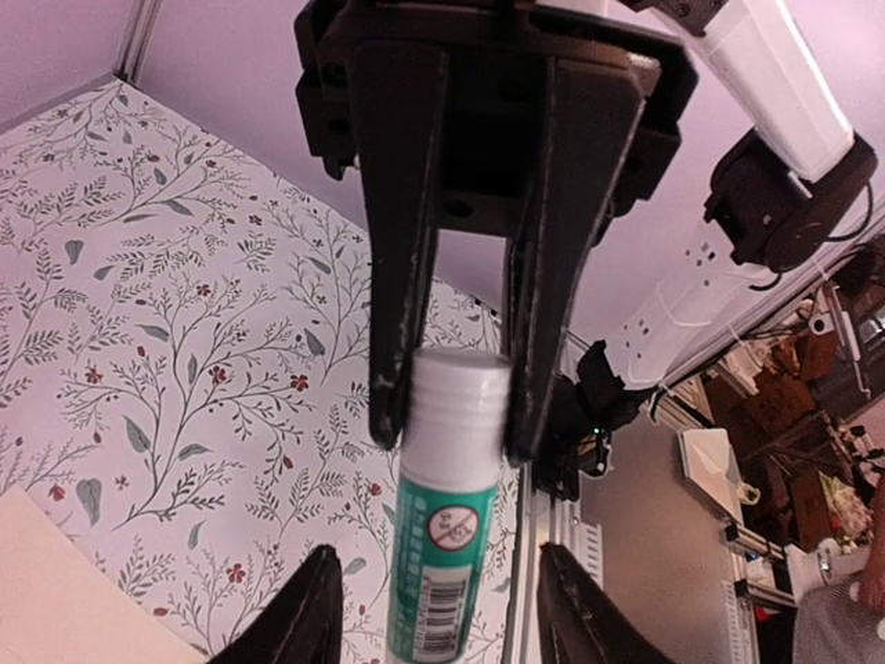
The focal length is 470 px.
(1) closest to fingertips? the glue stick at pixel (450, 457) / the barcode at pixel (444, 584)
Solution: The barcode
